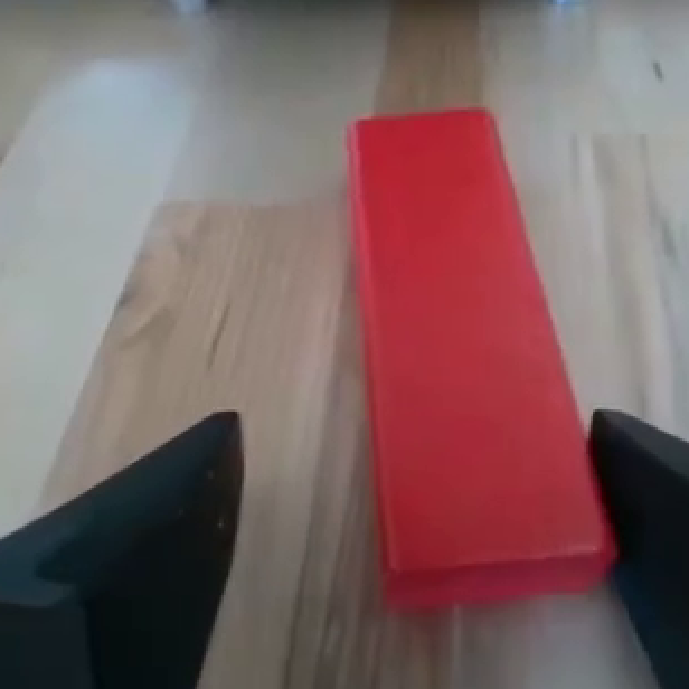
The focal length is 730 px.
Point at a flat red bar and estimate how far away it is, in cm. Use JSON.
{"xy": [473, 372], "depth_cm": 10.5}
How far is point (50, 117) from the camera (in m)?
0.174
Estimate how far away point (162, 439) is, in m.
0.120
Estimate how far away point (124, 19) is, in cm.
19.9
